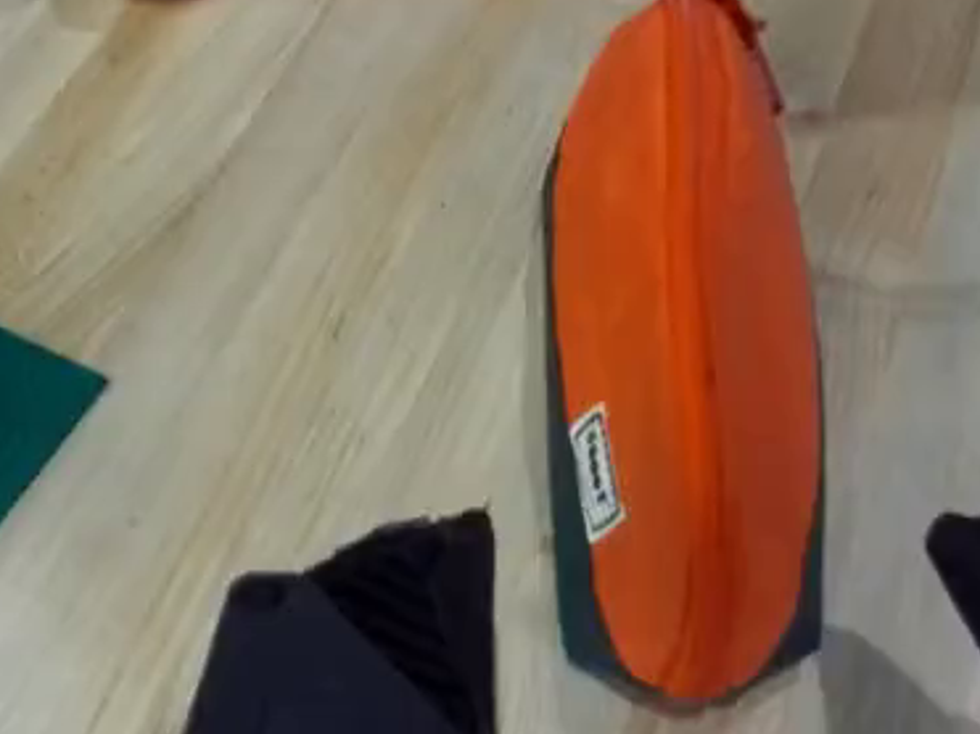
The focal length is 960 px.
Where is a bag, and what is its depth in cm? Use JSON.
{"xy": [682, 363], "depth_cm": 23.3}
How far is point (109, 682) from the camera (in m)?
0.305
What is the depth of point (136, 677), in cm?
30.5
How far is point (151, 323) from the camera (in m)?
0.366
